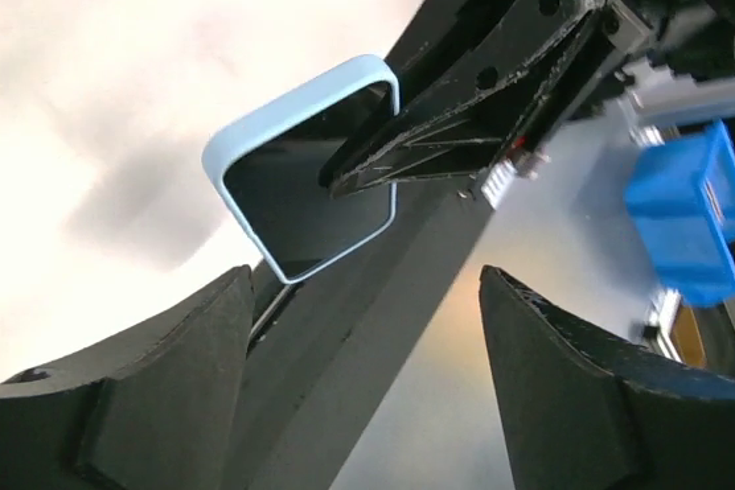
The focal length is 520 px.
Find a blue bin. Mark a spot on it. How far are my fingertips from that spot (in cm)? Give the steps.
Where the fingertips would meet: at (365, 277), depth ≈ 14.9 cm
Blue bin: at (688, 197), depth ≈ 70.0 cm
Ahead = object depth - fingertip depth = 70.0 - 14.9 = 55.1 cm
Right of the fingertips ≈ 43.2 cm
Down from the fingertips ≈ -4.5 cm
Distance = sqrt(ahead^2 + right^2 + down^2) = sqrt(55.1^2 + 43.2^2 + (-4.5)^2) = 70.2 cm
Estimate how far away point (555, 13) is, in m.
0.167
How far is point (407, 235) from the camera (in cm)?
48.0
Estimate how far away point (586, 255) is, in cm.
69.7
